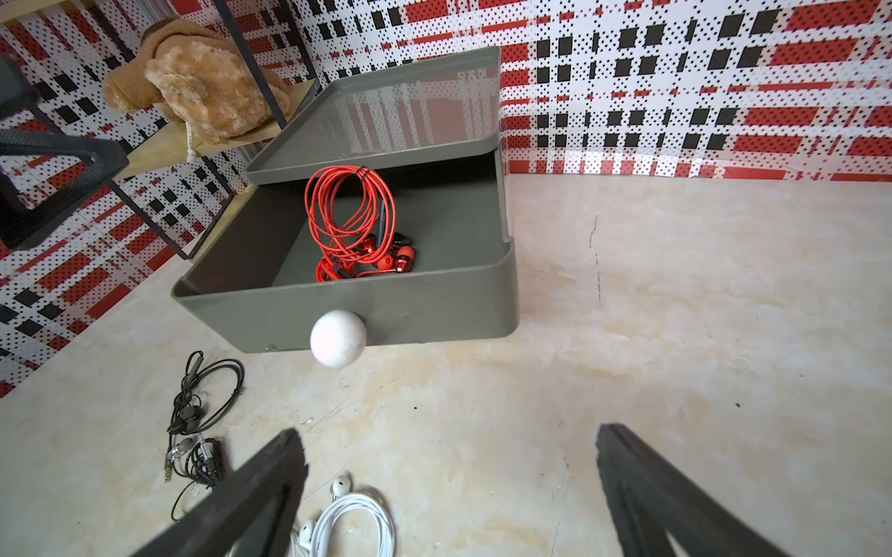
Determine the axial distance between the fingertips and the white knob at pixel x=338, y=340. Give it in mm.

approximately 66 millimeters

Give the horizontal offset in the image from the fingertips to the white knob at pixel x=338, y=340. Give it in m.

left by 0.058 meters

